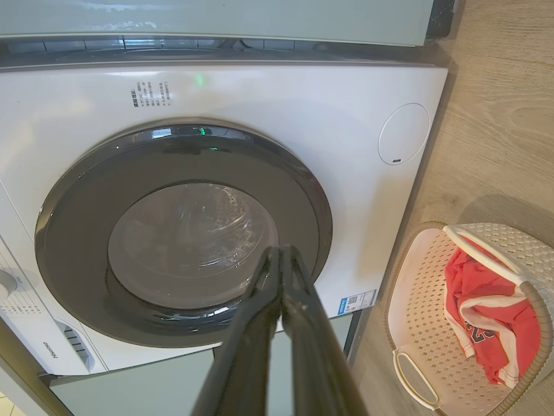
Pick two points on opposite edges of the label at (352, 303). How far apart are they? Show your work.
Physical size ~ 10.1 cm
Endpoints: (339, 307), (374, 298)
Apparent size = sqrt((374 - 339)**2 + (307 - 298)**2) = 36 px
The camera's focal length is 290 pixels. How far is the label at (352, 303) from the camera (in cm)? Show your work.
Depth = focal length * physical size / apparent size = 290 * 10.1 / 36 = 81.4 cm
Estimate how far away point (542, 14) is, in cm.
36.4
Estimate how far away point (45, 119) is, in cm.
36.8
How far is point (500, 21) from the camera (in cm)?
42.1
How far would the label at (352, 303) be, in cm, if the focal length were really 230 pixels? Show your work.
Depth = focal length * physical size / apparent size = 230 * 10.1 / 36 = 64.5 cm
